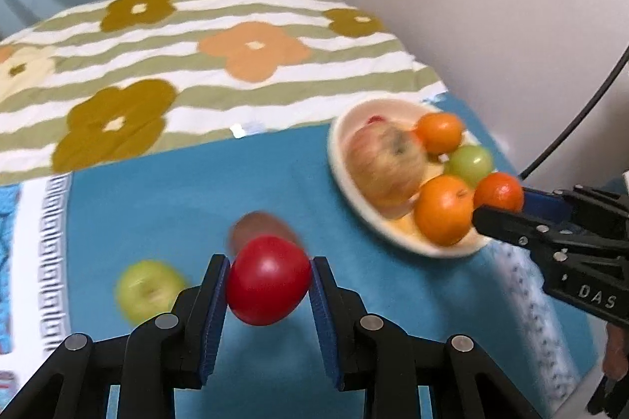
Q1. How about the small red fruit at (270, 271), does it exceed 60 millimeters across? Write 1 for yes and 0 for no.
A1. 0

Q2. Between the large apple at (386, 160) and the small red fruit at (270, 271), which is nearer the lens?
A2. That's the small red fruit.

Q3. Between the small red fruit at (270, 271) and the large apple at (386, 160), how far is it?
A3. They're about 6.2 inches apart.

